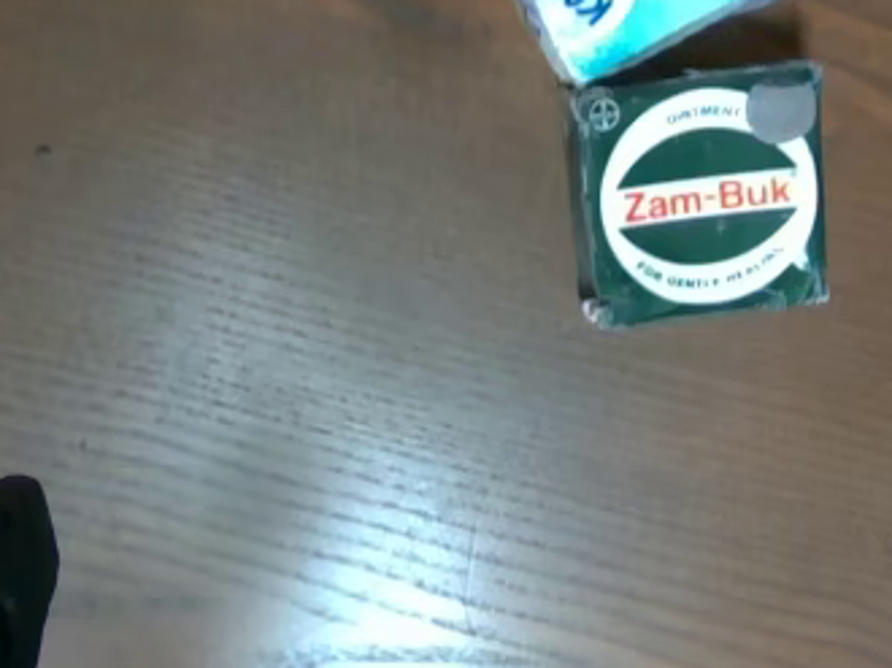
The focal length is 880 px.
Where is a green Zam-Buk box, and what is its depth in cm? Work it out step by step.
Pixel: (693, 147)
Edges: (578, 209), (819, 181)
Apparent size = √((819 - 578)² + (209 - 181)²) = 243 px
Actual size ≈ 6.2 cm
Distance from the camera = focal length × actual size / apparent size = 880 × 6.2 / 243 = 22.5 cm
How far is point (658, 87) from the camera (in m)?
0.219
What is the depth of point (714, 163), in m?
0.222
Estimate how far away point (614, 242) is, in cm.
22.5
